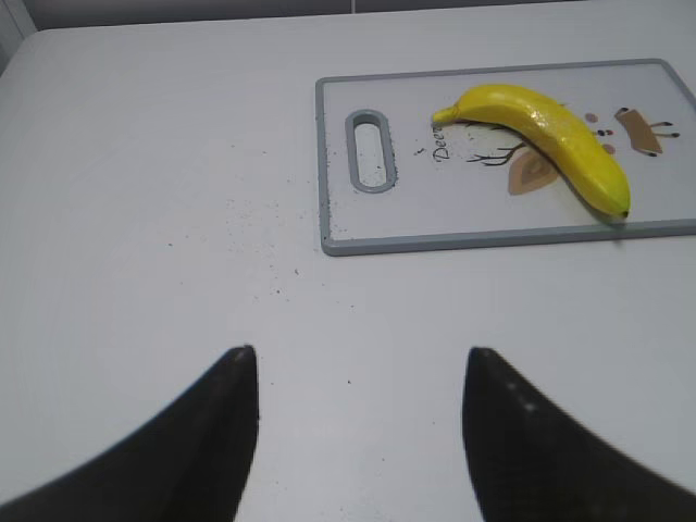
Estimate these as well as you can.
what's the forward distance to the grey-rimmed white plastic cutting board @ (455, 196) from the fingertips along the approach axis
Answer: approx. 34.0 cm
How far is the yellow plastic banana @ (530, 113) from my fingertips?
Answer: approx. 40.8 cm
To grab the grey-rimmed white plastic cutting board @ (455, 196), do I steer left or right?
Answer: right
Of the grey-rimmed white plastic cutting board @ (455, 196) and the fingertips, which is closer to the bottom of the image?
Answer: the fingertips
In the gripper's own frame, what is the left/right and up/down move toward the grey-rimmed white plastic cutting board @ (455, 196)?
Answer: right: 8.4 cm / down: 4.7 cm
